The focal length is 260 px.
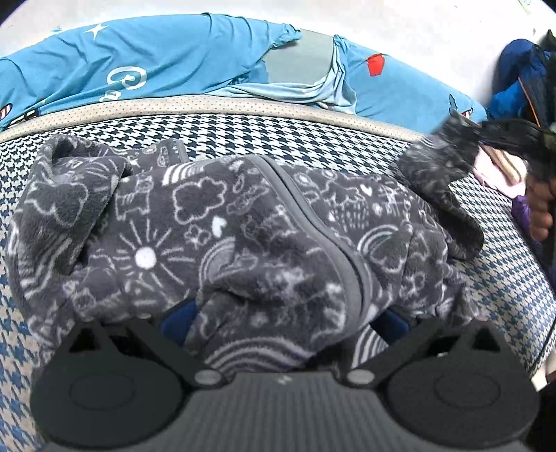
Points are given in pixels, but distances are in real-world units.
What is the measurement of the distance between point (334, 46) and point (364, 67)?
0.08 metres

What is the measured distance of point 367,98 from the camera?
1.504 ft

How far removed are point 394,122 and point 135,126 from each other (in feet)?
1.69

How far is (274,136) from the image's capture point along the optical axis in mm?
354

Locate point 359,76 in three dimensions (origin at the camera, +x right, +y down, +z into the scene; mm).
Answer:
(150, -325, 427)

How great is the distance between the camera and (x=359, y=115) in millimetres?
475

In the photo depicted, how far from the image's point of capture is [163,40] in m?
0.30

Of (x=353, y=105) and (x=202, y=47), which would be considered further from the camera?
(x=353, y=105)

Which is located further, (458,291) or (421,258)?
(458,291)

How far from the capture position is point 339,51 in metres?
0.39

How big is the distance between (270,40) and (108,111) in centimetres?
29.7

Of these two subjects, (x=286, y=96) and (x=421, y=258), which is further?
(x=286, y=96)

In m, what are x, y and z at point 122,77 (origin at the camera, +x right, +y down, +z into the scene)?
(-0.275, -0.275, 0.311)

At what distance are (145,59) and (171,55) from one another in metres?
0.05

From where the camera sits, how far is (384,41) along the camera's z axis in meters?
0.44

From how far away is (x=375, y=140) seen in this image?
43.9 centimetres

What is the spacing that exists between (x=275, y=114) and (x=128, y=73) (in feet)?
0.90

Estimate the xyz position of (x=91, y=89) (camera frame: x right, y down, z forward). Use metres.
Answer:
(-0.334, -0.261, 0.297)

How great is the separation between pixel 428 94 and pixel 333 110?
28.1 centimetres

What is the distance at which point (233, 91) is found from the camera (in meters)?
0.38

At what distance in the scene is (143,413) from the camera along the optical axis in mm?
42

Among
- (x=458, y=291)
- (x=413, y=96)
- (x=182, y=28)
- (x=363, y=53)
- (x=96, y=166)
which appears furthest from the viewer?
(x=413, y=96)

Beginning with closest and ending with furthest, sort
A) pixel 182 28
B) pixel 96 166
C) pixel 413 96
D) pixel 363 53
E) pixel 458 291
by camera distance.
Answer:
1. pixel 96 166
2. pixel 458 291
3. pixel 182 28
4. pixel 363 53
5. pixel 413 96
